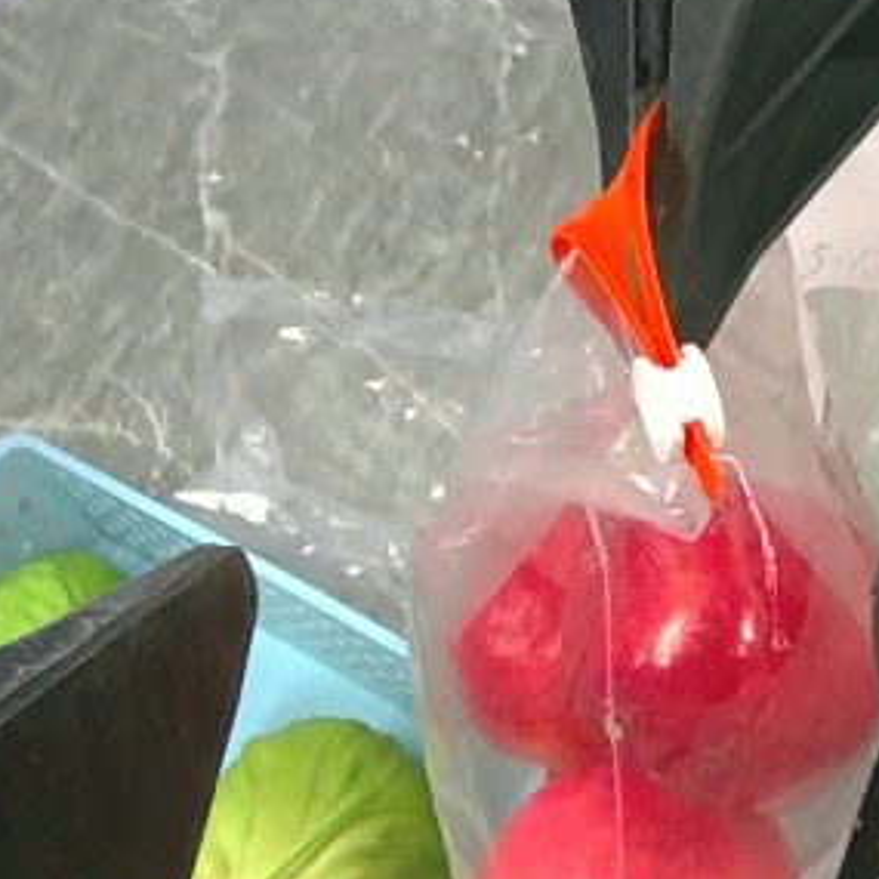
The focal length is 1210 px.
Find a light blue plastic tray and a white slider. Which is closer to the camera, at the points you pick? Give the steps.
Light blue plastic tray: at (26, 501), depth ~ 52.2 cm
White slider: at (676, 393), depth ~ 17.3 cm
Depths: 17.3 < 52.2
Closer to the camera: white slider
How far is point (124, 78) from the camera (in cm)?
75.6
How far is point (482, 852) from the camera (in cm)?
25.5
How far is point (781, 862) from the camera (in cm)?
25.1
